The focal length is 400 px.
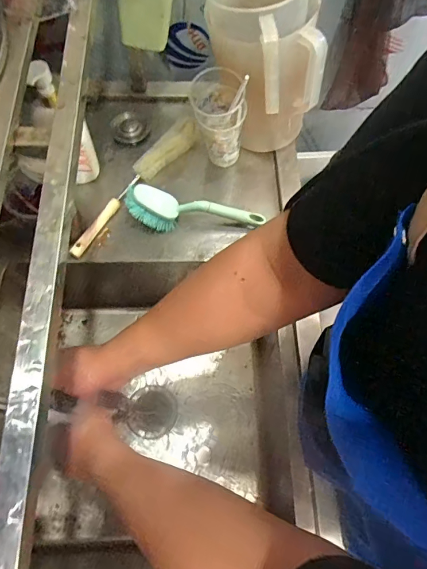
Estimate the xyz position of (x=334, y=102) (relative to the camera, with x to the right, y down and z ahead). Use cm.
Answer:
(32.7, -49.1, 107.5)

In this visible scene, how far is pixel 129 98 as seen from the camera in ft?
2.937

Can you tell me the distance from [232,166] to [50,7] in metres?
0.478

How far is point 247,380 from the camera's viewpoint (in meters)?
0.890

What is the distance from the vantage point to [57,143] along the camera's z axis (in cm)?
34.9

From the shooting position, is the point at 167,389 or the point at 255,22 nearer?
the point at 255,22

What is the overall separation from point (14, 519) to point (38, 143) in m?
0.289

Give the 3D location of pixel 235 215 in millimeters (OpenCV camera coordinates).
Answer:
(42, -130, 760)

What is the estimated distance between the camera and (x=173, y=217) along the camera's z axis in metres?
0.749

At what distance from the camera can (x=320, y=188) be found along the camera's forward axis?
13.57 inches

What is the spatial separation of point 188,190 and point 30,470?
0.635 m

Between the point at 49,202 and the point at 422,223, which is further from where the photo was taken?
the point at 49,202

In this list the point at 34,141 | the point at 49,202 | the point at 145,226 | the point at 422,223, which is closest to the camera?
the point at 422,223

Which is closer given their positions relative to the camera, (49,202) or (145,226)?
(49,202)

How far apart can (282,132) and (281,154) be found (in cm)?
4.3

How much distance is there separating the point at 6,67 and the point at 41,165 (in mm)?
104

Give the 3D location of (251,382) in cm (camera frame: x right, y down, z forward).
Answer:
(8.3, 21.6, 88.8)

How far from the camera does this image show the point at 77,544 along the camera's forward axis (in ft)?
2.455

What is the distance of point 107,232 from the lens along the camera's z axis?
782mm

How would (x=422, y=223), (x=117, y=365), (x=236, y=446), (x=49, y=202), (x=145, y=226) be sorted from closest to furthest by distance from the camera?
(x=422, y=223) → (x=49, y=202) → (x=117, y=365) → (x=145, y=226) → (x=236, y=446)

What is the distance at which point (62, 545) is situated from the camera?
748 millimetres

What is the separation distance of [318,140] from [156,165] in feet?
2.190

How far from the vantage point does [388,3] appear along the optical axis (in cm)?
86.7
